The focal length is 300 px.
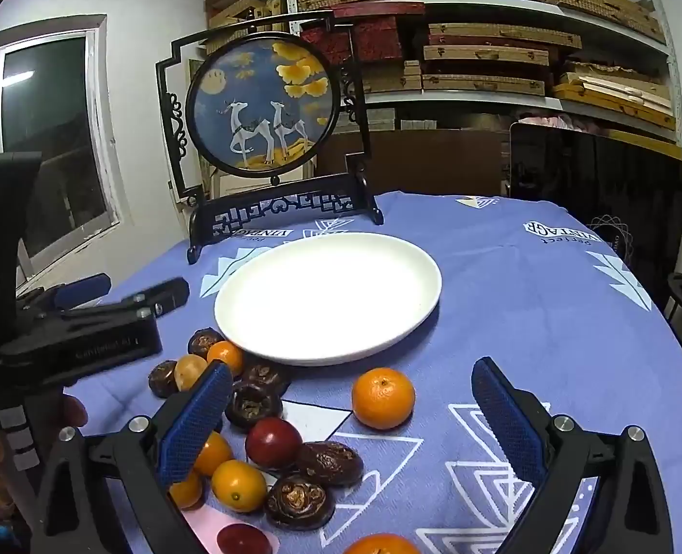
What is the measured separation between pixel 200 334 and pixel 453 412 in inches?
9.98

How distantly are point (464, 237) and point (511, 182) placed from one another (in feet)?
2.470

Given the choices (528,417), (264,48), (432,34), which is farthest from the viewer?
(432,34)

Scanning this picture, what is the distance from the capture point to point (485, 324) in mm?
275

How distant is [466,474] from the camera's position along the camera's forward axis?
0.493 ft

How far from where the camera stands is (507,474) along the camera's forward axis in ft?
0.460

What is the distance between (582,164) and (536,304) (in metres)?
0.977

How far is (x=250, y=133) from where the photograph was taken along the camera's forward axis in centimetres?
50.8

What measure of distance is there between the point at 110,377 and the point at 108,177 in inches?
49.97

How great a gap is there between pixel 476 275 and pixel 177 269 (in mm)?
498

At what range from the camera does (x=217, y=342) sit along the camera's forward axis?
0.280 metres

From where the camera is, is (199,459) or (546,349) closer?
(199,459)

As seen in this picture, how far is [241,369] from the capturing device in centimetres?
25.4

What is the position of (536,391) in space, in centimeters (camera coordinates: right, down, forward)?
(15.9, 9.4, 19.3)

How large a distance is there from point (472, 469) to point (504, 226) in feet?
1.433

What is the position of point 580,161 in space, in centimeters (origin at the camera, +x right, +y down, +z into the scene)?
(90.1, -44.4, 79.5)

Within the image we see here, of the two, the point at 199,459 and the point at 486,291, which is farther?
the point at 486,291

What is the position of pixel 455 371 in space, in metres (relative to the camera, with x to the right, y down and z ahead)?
(0.097, 0.081, 0.233)

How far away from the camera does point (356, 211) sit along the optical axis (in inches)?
24.75

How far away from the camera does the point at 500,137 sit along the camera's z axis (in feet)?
3.187

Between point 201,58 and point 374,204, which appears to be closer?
point 374,204

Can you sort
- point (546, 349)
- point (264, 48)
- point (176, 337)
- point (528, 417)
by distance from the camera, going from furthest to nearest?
point (264, 48) → point (176, 337) → point (546, 349) → point (528, 417)

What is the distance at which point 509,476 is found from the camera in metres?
0.139
